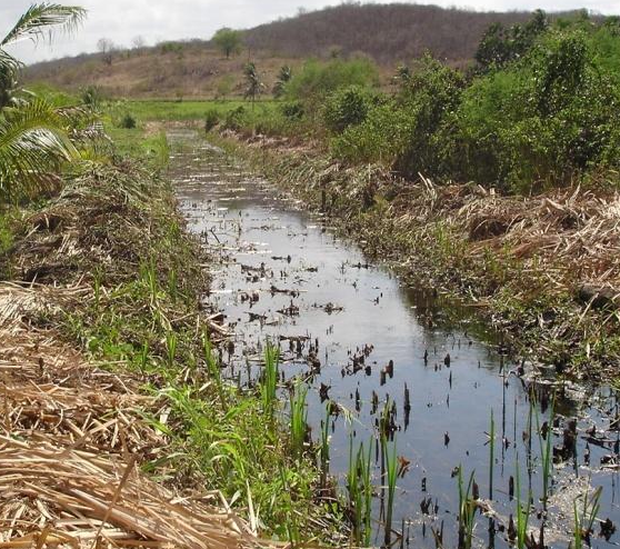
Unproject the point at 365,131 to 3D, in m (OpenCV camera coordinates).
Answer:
(1.29, -3.38, 19.96)

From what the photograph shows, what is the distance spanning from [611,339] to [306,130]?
20.4m

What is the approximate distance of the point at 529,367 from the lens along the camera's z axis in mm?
8328

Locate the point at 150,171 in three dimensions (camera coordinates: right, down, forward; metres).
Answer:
(-3.55, -2.29, 18.58)

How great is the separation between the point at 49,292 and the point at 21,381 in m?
2.47

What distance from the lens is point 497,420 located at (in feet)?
23.2

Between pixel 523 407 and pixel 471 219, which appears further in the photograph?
pixel 471 219

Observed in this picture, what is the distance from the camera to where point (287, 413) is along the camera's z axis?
7035 mm

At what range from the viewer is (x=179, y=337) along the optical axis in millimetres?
7712

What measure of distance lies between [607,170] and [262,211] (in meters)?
8.30

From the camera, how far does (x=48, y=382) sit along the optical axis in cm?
531

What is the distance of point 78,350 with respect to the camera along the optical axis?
6.35m

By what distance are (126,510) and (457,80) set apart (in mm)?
16269

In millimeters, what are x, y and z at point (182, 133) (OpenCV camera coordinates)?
(-6673, -7372, 43807)

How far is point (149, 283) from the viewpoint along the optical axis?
8.40 meters

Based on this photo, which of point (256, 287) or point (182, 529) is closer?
point (182, 529)

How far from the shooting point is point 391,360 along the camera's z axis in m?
8.53

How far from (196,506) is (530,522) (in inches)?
92.9

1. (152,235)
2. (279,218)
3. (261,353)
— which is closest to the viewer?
(261,353)

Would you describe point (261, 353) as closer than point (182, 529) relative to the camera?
No

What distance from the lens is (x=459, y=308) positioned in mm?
10518

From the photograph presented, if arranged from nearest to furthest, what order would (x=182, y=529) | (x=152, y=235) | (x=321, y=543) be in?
(x=182, y=529) < (x=321, y=543) < (x=152, y=235)

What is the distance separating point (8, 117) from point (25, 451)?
305 inches
